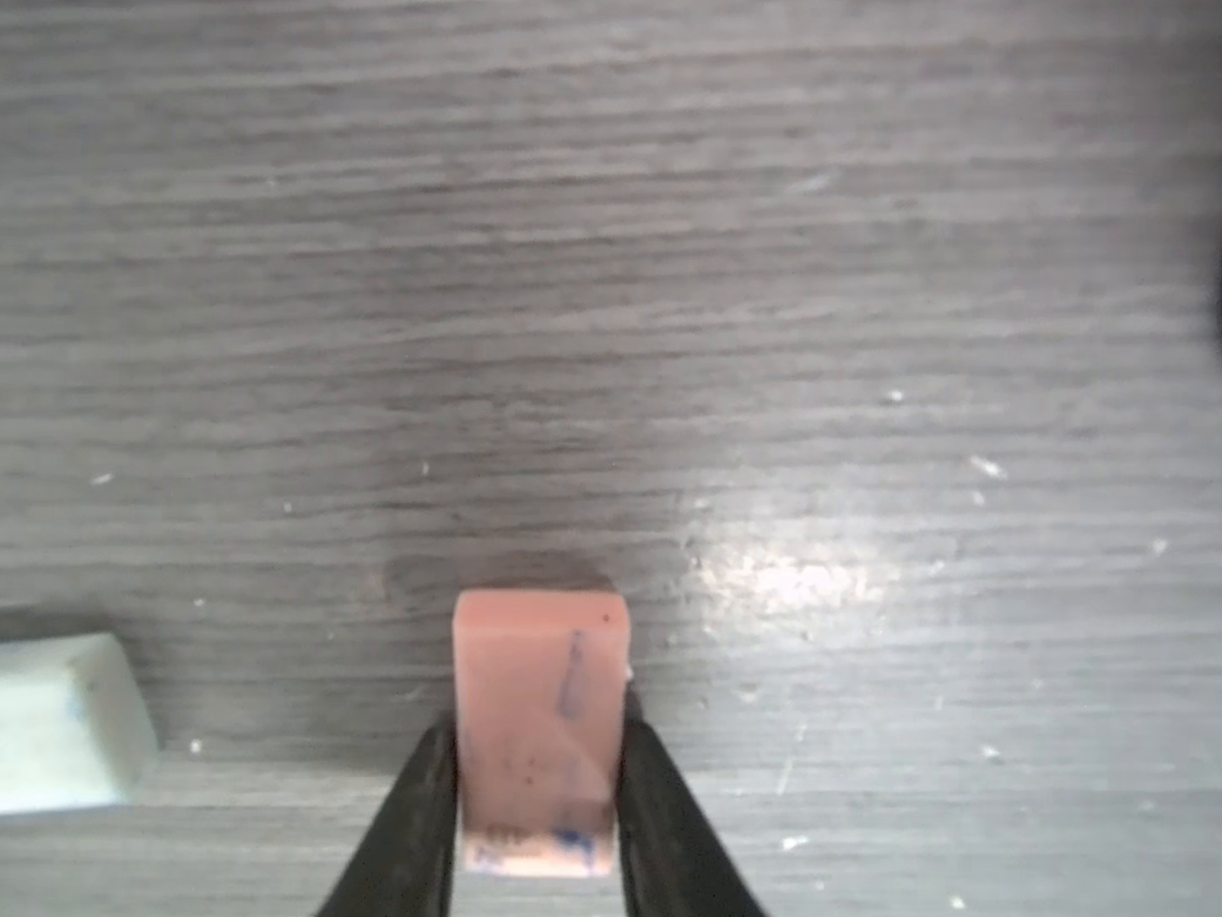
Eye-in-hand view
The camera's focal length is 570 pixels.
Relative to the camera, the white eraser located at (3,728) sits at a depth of 3.3 in.
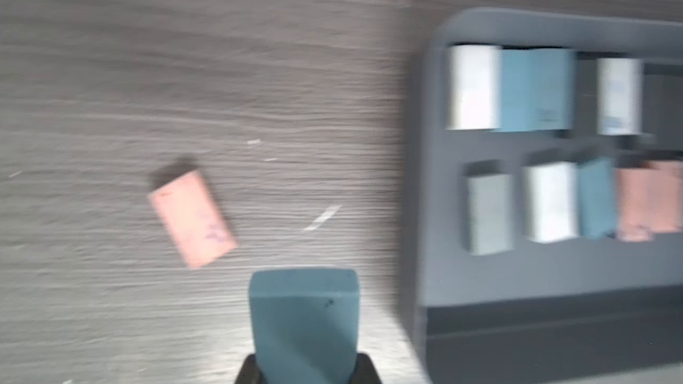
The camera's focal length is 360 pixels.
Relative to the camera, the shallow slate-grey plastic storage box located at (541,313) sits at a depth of 9.5 in.
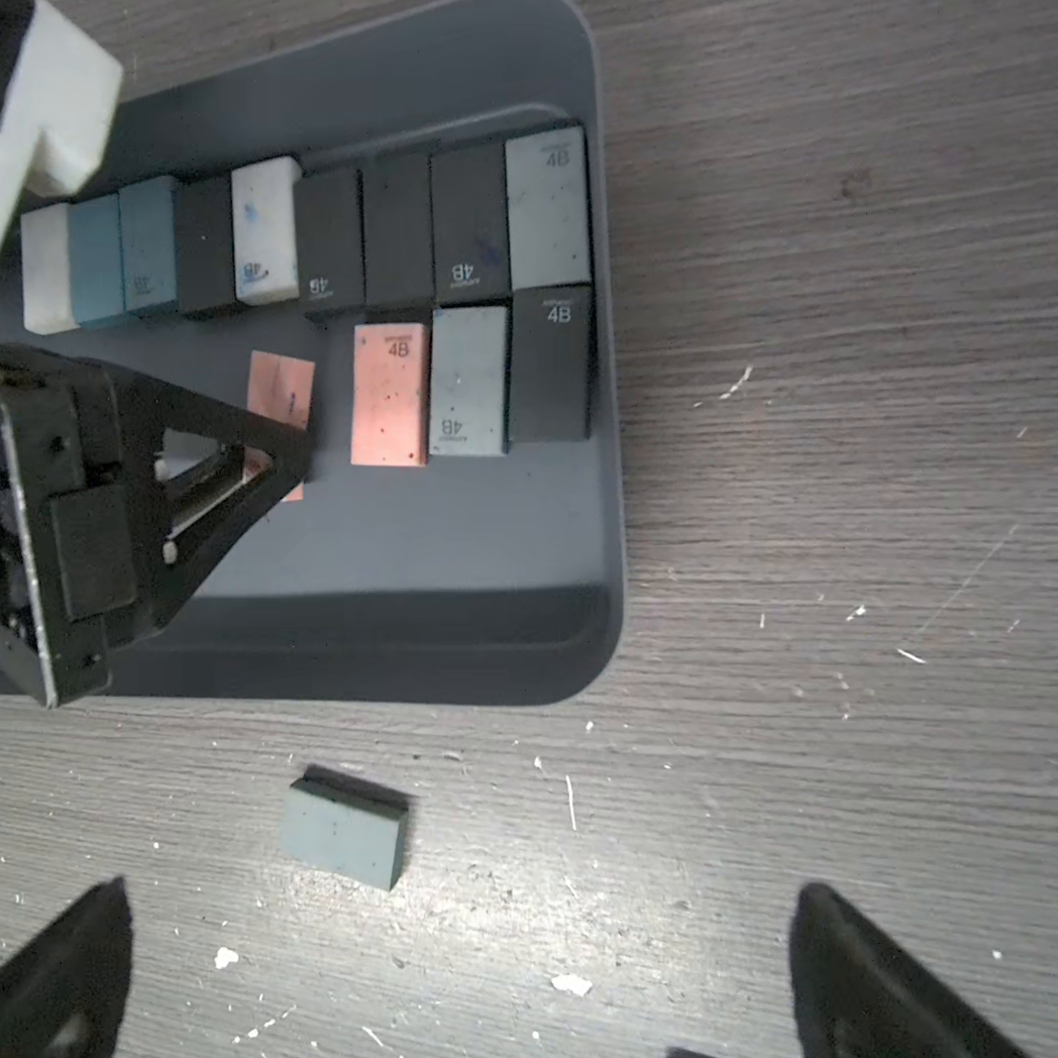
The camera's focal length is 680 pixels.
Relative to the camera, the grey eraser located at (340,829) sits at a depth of 9.6 in.
